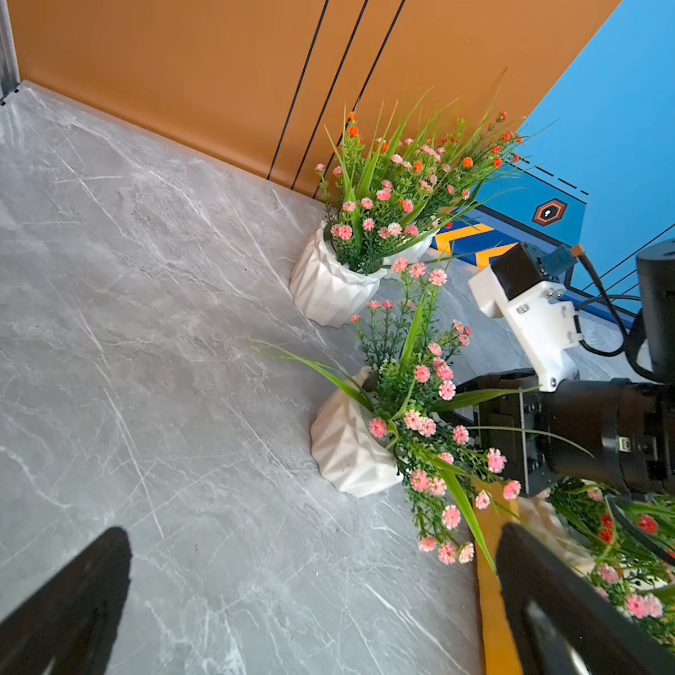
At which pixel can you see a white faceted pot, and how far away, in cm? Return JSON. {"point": [347, 445], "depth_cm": 31}
